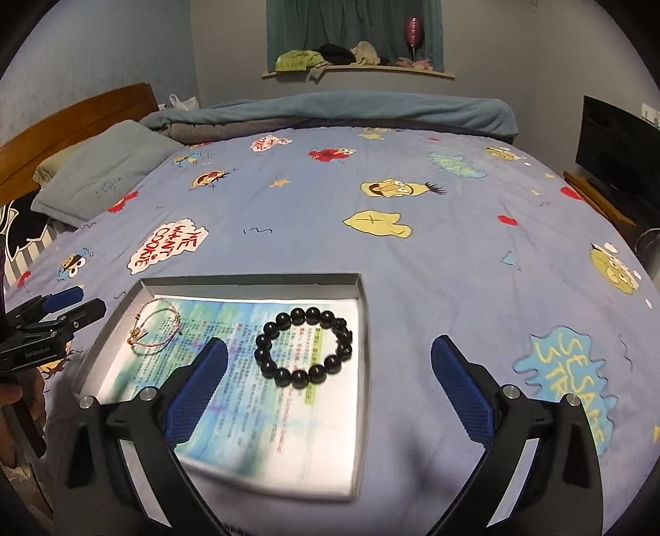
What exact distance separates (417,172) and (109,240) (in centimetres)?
72.2

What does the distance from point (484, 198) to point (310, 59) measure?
6.366ft

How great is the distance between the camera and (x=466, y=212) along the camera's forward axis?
0.367m

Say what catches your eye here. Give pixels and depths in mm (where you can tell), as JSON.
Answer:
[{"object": "shallow grey box", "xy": [358, 289]}, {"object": "bed", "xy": [413, 257], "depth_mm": 296}, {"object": "printed sheet", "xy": [246, 392], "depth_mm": 190}, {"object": "black bead bracelet", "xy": [303, 346]}]

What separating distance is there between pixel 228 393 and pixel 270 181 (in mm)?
466

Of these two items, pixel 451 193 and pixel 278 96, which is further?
pixel 278 96

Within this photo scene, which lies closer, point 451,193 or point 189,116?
point 451,193

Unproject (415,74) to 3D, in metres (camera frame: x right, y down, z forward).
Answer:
(0.728, -1.604, 1.531)

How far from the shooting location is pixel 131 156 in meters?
0.745

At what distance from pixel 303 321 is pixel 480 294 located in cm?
19.2

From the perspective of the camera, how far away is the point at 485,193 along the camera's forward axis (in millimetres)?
417

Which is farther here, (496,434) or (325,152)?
(325,152)

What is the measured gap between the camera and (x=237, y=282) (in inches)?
10.33

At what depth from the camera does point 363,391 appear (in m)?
0.170

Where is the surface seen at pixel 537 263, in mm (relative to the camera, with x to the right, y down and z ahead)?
(291, -9, 260)

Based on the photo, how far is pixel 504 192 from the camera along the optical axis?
42.1 cm

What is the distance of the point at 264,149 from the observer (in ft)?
2.456

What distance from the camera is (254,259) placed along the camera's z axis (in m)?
0.329
